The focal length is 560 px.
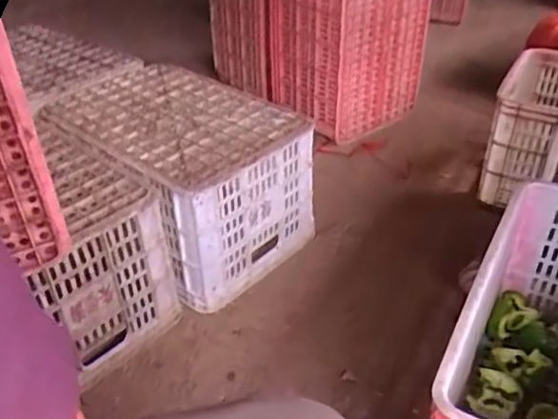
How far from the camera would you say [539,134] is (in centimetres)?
113.7

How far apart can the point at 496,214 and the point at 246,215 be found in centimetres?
52.7

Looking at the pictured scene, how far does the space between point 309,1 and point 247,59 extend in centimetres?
42.2

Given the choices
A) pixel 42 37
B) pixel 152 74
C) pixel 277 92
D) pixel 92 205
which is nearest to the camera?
pixel 92 205

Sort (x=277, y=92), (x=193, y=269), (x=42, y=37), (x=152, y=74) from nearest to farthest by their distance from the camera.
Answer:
(x=193, y=269)
(x=152, y=74)
(x=42, y=37)
(x=277, y=92)

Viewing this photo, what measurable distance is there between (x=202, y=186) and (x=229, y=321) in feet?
0.99

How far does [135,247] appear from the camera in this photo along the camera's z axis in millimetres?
937

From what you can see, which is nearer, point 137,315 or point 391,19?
point 137,315

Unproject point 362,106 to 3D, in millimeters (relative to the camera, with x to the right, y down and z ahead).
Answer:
(221, -274, 1492)

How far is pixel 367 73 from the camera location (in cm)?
146.0

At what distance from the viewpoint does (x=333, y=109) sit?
1.56 metres

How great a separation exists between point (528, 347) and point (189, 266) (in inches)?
24.01

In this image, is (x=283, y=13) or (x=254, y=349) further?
(x=283, y=13)

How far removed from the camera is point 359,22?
1338 millimetres

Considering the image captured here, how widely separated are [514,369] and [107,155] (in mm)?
804

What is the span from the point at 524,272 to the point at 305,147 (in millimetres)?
466

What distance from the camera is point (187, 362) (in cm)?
100.5

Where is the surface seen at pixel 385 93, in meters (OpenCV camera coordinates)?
(0.281, -0.306, 1.490)

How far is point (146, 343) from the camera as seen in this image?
1.02 m

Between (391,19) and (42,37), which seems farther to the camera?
(42,37)

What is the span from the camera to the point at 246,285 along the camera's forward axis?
3.818ft

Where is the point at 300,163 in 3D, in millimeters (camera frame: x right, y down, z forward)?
(43, -92, 1125)

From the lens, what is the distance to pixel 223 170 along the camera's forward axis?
3.225ft
